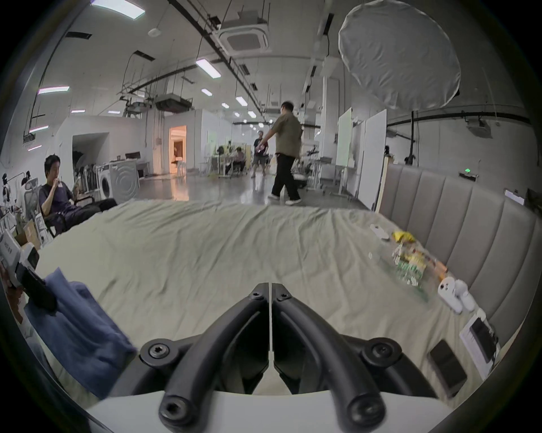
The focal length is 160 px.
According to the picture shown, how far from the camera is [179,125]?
5527mm

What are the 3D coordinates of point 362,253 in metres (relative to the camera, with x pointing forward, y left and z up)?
(0.504, -0.325, -0.133)

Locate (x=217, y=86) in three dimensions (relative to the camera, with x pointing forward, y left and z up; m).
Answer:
(5.007, 2.261, 5.478)

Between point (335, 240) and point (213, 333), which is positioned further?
point (335, 240)

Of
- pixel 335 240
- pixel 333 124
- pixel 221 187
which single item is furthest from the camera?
pixel 333 124

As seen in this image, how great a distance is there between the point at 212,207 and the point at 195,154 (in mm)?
6413

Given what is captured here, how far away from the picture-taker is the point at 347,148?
3.283 metres

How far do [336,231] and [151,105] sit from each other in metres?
8.126

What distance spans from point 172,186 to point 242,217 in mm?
4282

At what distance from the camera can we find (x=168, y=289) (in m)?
0.313

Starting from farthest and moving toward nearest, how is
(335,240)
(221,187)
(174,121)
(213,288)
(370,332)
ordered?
(174,121), (221,187), (335,240), (213,288), (370,332)

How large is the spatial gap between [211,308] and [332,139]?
5.662m

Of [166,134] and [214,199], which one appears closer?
[214,199]

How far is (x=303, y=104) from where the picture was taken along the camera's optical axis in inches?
224.41

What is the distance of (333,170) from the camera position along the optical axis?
471.0 centimetres

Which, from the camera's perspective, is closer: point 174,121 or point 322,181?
point 322,181

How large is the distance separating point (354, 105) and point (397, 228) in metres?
6.080

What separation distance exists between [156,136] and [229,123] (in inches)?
132.61

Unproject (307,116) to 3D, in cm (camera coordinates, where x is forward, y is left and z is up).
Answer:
(587.7, -157.3, 431.9)

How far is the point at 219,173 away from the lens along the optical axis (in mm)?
5538

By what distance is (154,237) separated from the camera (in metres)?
0.526

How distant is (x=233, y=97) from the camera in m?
5.730

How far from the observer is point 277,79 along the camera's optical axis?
16.064 ft
